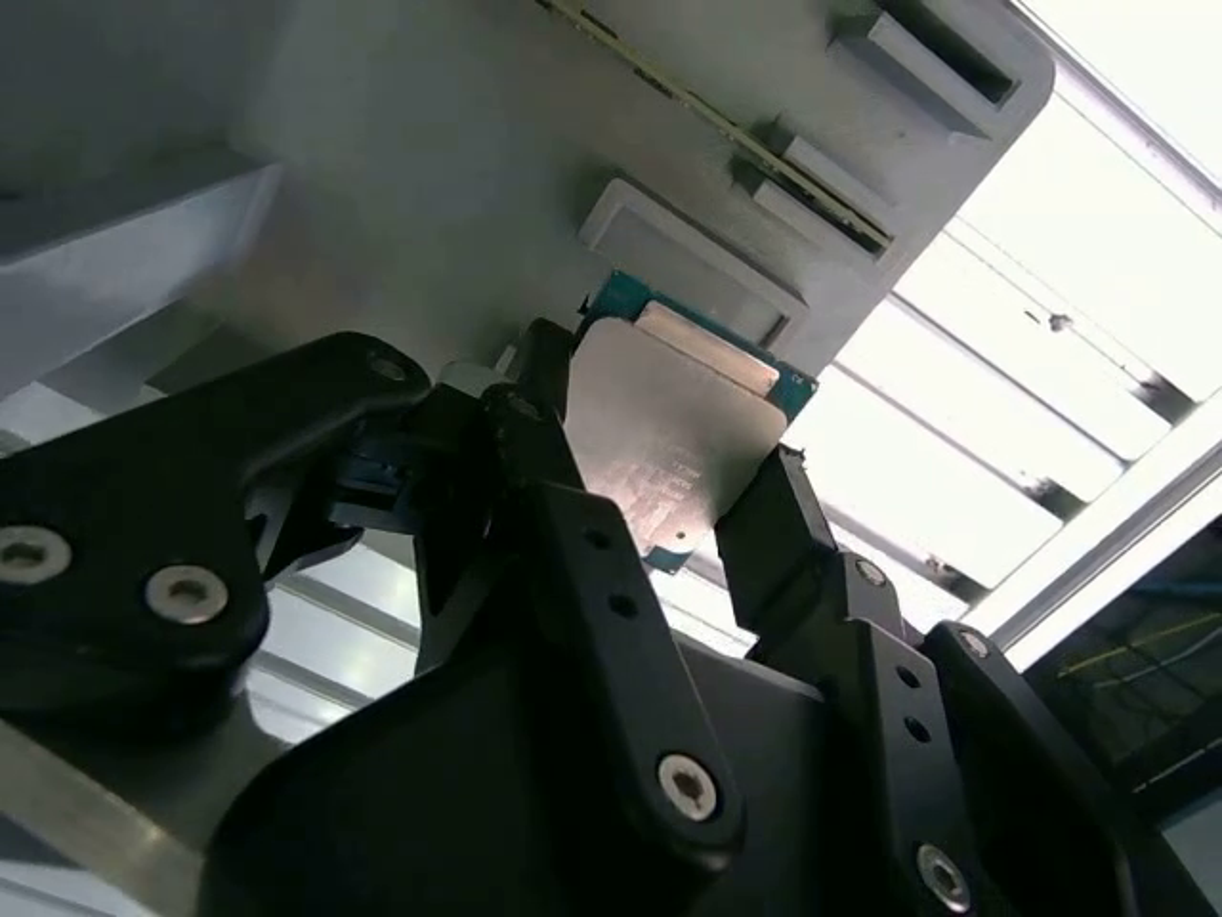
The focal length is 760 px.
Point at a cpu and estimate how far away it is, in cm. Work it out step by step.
Position in the image: (669, 430)
Endpoints: (567, 351), (745, 483)
Size in pixels = √((745 - 567)² + (483 - 351)²) = 222 px
Real size ≈ 4.3 cm
Distance = focal length × real size / size in pixels = 760 × 4.3 / 222 = 14.7 cm
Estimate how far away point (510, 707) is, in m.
0.07
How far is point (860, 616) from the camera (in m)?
0.11
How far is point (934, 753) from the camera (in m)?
0.08
